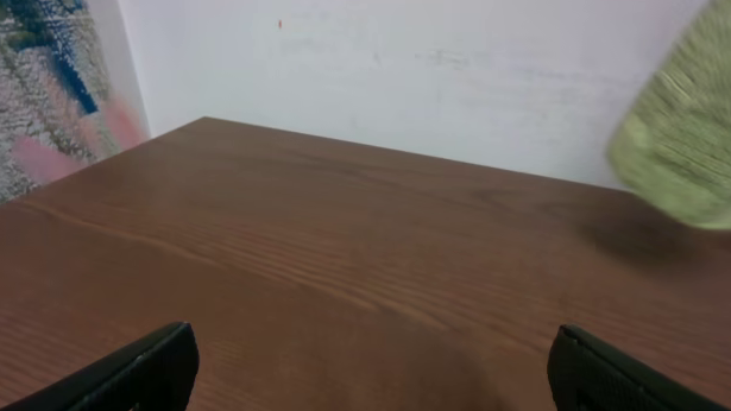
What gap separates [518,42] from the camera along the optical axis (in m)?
0.544

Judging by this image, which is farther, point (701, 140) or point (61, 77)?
point (61, 77)

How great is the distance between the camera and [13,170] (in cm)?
63.2

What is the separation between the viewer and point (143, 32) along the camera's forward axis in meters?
0.751

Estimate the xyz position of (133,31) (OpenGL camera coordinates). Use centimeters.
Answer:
(-45.4, 34.1, -75.6)

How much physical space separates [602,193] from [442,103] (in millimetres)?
269

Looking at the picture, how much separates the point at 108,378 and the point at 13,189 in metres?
0.786

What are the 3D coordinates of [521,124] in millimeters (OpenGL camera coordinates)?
(240, 125, -591)

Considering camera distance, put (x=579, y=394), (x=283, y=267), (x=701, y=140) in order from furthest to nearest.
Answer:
(x=283, y=267)
(x=701, y=140)
(x=579, y=394)

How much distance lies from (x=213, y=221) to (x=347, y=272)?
6.91 inches

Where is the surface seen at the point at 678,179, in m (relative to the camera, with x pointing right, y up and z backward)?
(0.255, 0.021, -0.308)

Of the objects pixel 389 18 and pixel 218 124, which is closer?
pixel 389 18

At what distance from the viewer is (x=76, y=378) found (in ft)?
0.213

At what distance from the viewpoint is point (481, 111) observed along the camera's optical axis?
60.3 cm

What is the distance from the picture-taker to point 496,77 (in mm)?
575

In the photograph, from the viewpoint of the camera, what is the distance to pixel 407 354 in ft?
0.973

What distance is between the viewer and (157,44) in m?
0.752

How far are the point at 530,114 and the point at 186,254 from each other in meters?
0.507

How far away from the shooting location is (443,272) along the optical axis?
1.252ft

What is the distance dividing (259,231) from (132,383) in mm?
365

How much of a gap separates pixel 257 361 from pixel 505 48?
51.9 centimetres

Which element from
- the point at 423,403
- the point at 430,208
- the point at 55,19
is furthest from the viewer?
the point at 55,19
